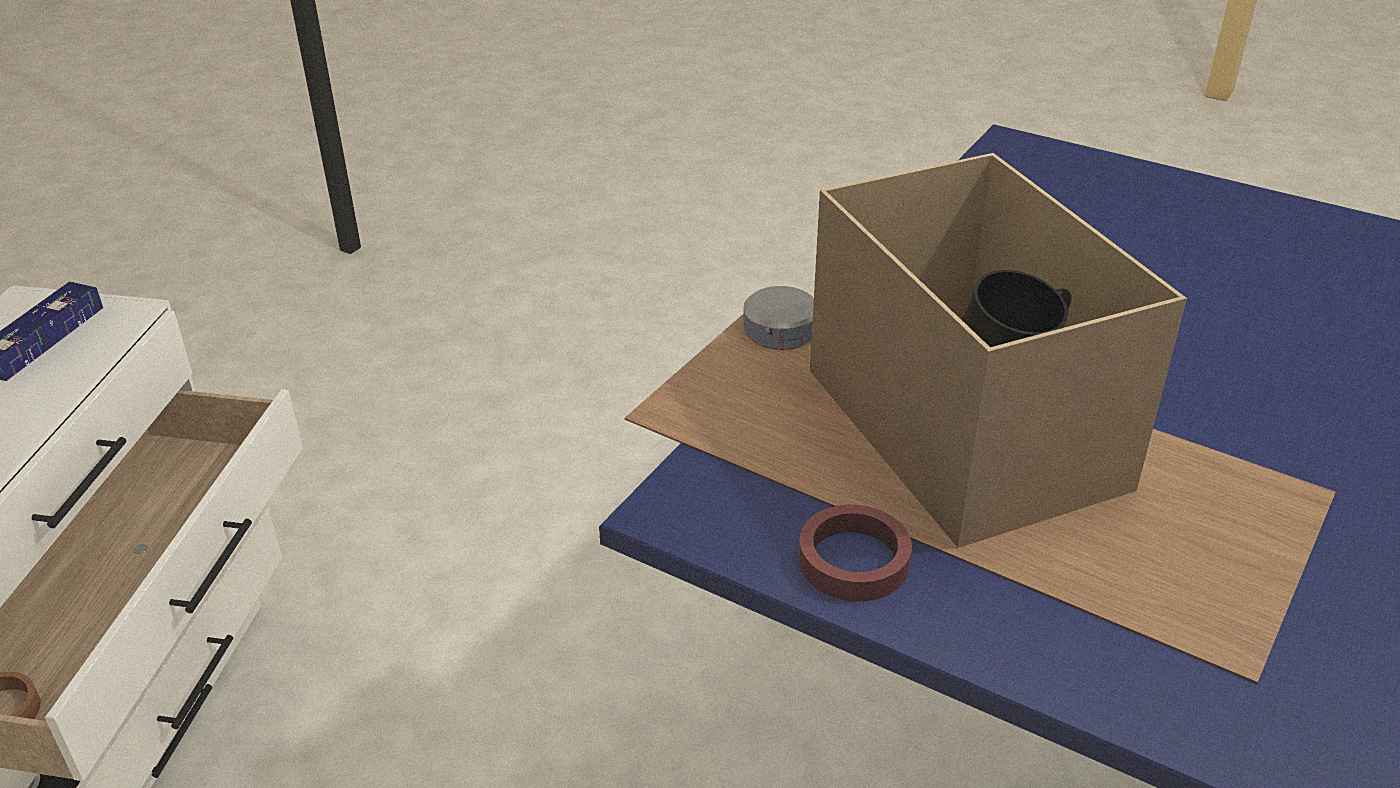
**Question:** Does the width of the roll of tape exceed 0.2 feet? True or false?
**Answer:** true

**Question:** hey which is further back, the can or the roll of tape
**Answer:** The farther one is the can.

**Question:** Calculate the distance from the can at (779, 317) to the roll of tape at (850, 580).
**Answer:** About 1.3 feet, straight-line.

